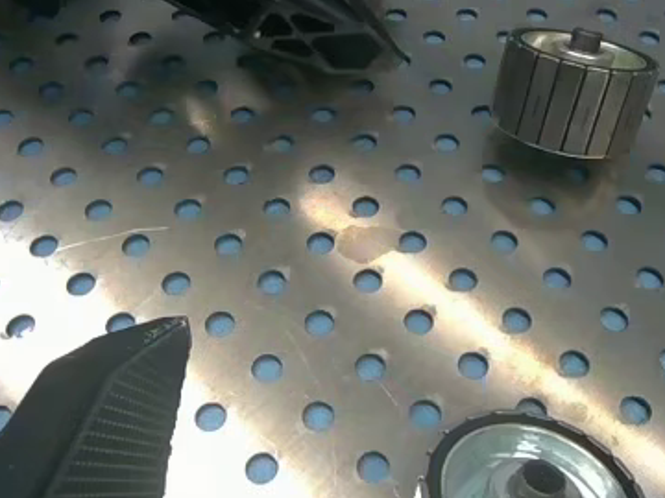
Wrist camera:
The width across the metal roller at [571, 91] works out to 4 cm.
